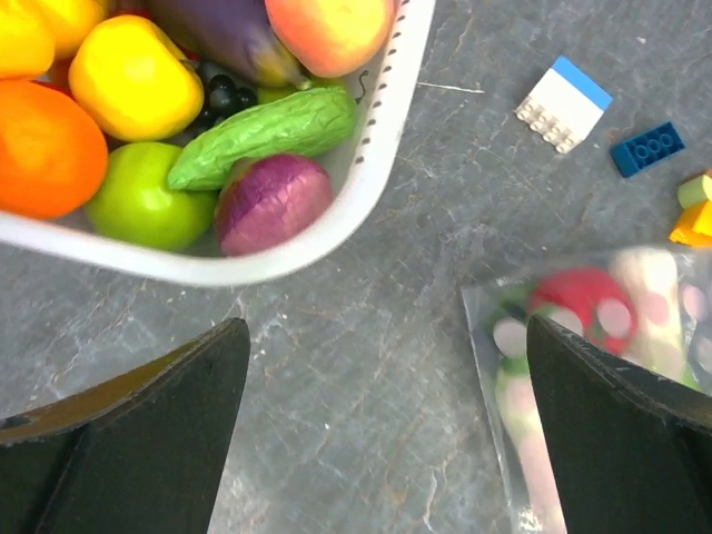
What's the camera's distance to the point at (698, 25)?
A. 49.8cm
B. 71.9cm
A
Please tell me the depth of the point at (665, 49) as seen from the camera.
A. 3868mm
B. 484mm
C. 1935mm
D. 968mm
B
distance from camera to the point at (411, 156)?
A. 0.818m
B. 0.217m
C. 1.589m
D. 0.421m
D
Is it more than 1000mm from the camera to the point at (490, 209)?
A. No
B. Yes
A
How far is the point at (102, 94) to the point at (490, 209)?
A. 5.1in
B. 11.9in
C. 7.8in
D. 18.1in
B
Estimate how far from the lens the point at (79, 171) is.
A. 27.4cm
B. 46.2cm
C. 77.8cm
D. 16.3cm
A
